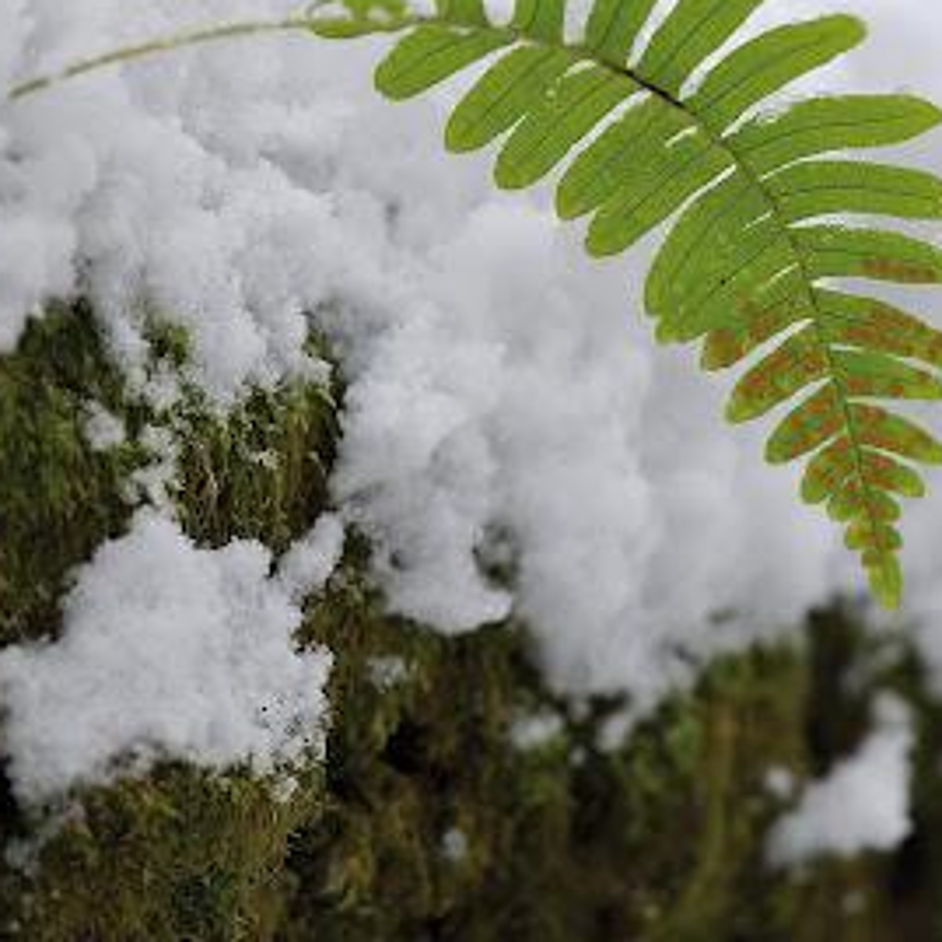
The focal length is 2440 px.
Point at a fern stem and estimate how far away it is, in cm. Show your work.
Position in the image: (155, 50)
Endpoints: (8, 92), (302, 15)
Size in pixels = sqrt((302 - 8)^2 + (92 - 15)^2) = 304 px
Physical size: about 5.5 cm
Depth = focal length * physical size / size in pixels = 2440 * 5.5 / 304 = 44.1 cm
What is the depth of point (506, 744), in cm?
55.1
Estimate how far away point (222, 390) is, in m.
0.48
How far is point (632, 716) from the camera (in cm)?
57.3
